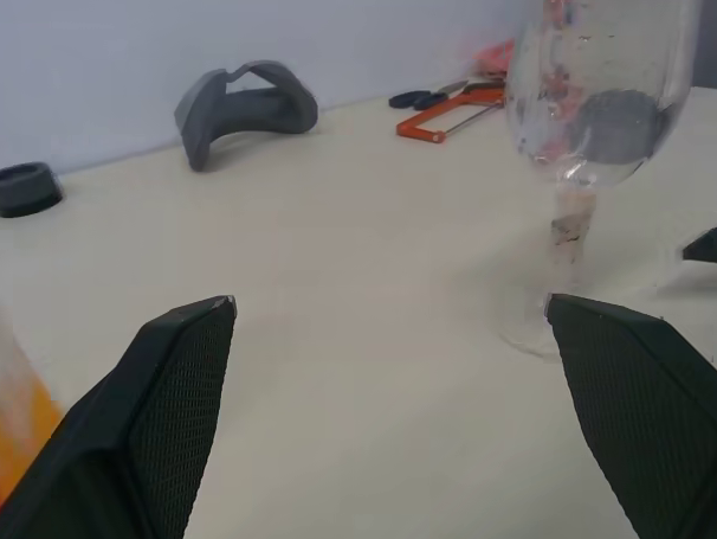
the point at (201, 97) range from camera (m)	0.49
the point at (570, 333) or the point at (7, 519) in front	point at (7, 519)
dist the point at (570, 333) to the point at (666, 531) (m)	0.04
Distance (the point at (512, 295), the point at (485, 355)) (m)	0.06
distance from camera to the point at (666, 531) (m)	0.07
depth to the point at (606, 450) (m)	0.08
closest between the point at (512, 295) and the point at (485, 355)	point at (485, 355)
real distance the point at (7, 519) to the point at (201, 97) (m)	0.50
